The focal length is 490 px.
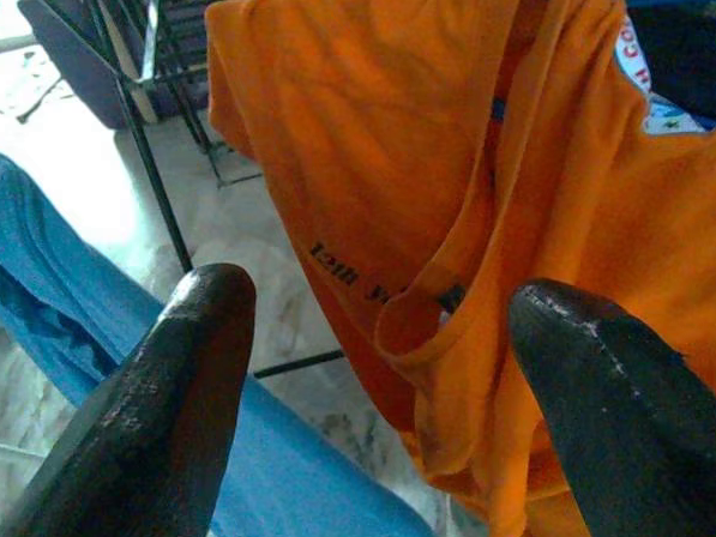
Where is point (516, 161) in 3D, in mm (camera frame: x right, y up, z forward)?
(63, 43, 194)

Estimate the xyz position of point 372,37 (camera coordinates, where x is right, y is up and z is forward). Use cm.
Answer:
(0.7, 10.5, 22.0)

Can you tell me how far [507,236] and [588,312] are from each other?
15.5 cm

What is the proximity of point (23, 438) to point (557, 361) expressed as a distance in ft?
3.456

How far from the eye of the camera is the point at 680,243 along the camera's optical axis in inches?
7.38

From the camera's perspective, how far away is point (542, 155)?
19.5 centimetres

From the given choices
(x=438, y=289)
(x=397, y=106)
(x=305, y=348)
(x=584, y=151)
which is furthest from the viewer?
(x=305, y=348)

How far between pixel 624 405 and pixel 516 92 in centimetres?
15.2

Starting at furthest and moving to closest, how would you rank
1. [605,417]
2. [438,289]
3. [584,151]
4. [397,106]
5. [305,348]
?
1. [305,348]
2. [438,289]
3. [397,106]
4. [584,151]
5. [605,417]

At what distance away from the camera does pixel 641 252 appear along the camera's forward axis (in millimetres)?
196

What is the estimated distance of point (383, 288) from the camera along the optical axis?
1.135 ft

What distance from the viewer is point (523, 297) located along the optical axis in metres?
0.096

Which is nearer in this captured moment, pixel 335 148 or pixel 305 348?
pixel 335 148

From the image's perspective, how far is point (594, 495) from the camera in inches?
2.86

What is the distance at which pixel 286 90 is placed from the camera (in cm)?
26.1

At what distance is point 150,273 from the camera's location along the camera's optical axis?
109.4 centimetres

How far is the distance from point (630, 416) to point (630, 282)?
0.162 metres

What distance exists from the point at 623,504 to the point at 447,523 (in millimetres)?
792

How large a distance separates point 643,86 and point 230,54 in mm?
196

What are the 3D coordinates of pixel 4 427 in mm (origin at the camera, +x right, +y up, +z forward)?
(-650, -292, 886)

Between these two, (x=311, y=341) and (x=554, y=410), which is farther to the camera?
(x=311, y=341)

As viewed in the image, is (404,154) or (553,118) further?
(404,154)

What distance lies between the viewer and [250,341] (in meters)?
0.101
